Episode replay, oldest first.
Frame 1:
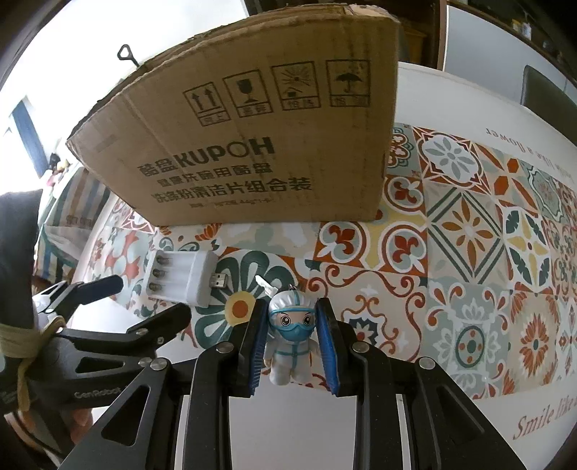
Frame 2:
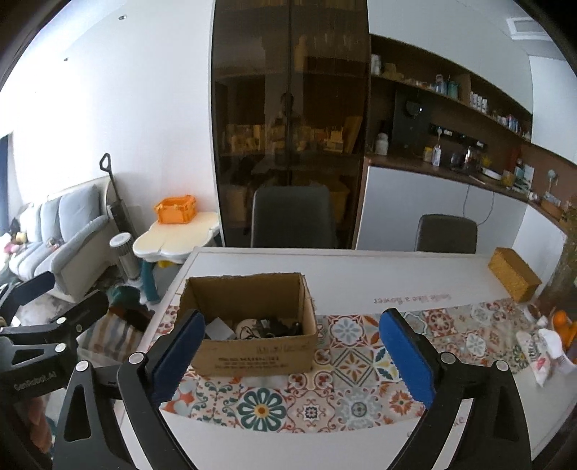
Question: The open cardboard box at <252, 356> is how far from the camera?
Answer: About 33.9 cm

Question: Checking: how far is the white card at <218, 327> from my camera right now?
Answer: About 45.3 cm

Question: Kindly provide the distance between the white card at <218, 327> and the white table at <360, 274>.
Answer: About 44.9 cm

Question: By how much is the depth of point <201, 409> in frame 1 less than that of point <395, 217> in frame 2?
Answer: 113.2 cm

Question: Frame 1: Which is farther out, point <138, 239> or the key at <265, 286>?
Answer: Point <138, 239>

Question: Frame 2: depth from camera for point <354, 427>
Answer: About 29.7 cm

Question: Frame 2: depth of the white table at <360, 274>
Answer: About 67.4 cm

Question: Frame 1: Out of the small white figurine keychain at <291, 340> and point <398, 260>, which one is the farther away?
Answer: Point <398, 260>

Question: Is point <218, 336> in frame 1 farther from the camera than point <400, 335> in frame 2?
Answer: Yes

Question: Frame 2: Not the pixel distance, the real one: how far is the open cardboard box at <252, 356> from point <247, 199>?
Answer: About 116.6 cm

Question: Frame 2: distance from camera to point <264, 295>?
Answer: About 46.0 cm

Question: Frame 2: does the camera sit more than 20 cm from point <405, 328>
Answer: No

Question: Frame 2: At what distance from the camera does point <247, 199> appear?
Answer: About 137.1 cm

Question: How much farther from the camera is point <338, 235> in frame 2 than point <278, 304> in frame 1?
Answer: 138.9 cm

